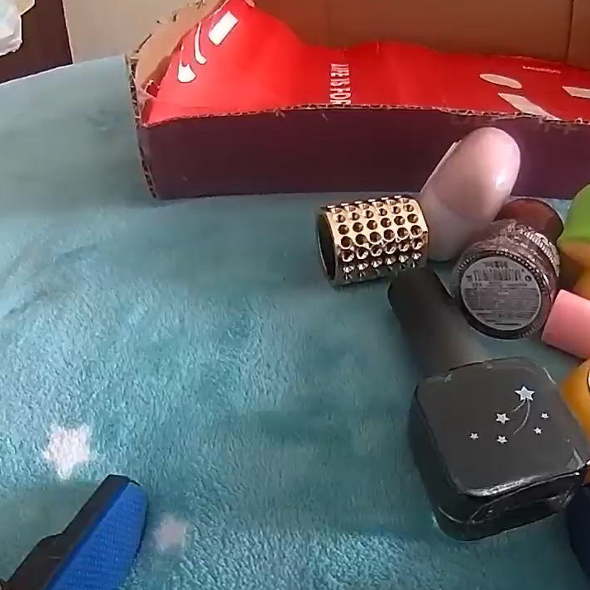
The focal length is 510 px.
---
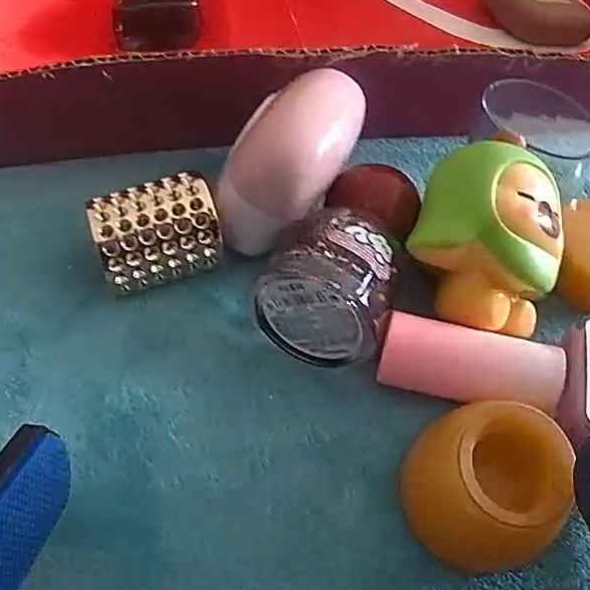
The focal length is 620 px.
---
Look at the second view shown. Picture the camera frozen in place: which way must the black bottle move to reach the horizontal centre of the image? right
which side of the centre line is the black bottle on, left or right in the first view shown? right
